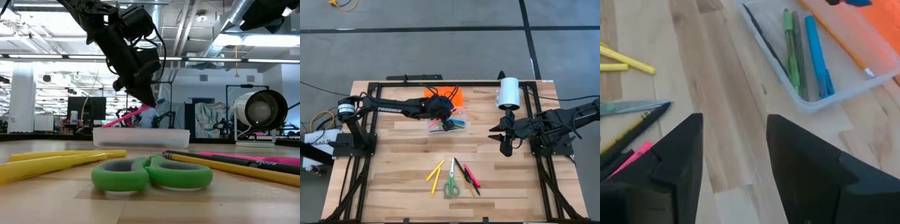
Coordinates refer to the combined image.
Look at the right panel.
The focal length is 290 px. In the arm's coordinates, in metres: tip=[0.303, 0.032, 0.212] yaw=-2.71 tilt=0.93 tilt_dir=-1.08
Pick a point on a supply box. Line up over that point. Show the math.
Supply box: at (883, 75)
Spot straight below the gripper: (736, 212)
Offset right in the picture ≈ 0.174 m
Offset up in the picture ≈ 0.136 m
Picture right, in the arm's axes = (cos(yaw), sin(yaw)) = (cos(-2.71), sin(-2.71)) = (-0.908, -0.418)
Picture up, in the arm's axes = (-sin(yaw), cos(yaw)) = (0.418, -0.908)
Move = offset right · picture right + offset up · picture up = 0.174 · (-0.908, -0.418) + 0.136 · (0.418, -0.908) = (-0.101, -0.196) m
New position = tip + move = (0.303, 0.032) + (-0.101, -0.196) = (0.202, -0.164) m
Length of the move = √((-0.101)² + (-0.196)²) = 0.220 m
Lined up before moving (within 0.02 m)? 0.220 ≥ 0.02, so no
